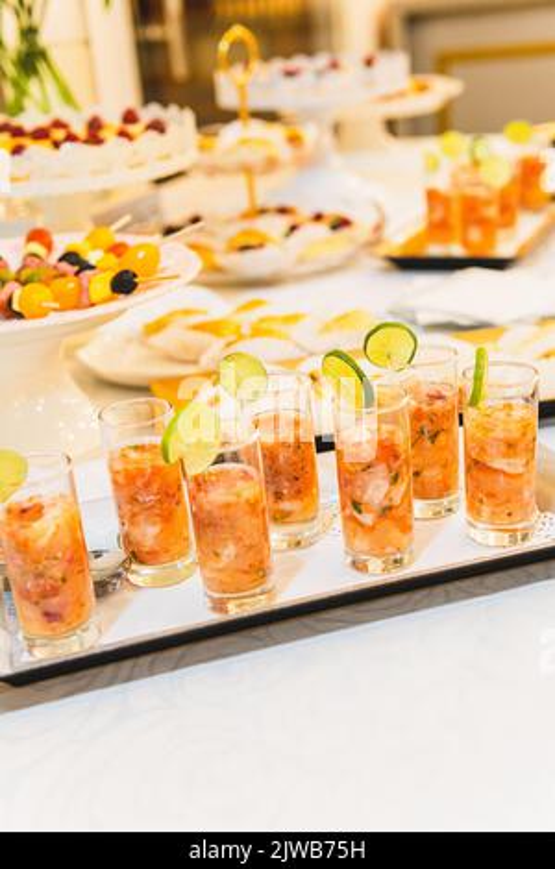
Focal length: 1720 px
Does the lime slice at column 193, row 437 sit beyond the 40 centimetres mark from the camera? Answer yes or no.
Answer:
yes
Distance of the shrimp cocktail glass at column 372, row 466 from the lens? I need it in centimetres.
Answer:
Close to 89.2 centimetres.
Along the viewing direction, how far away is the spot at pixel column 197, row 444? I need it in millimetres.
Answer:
866 millimetres from the camera.
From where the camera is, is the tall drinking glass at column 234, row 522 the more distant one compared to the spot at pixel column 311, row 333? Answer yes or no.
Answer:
no
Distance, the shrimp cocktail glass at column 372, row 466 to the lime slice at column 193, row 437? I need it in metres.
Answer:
They're about 0.096 metres apart.
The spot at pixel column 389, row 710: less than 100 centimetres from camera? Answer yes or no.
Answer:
yes
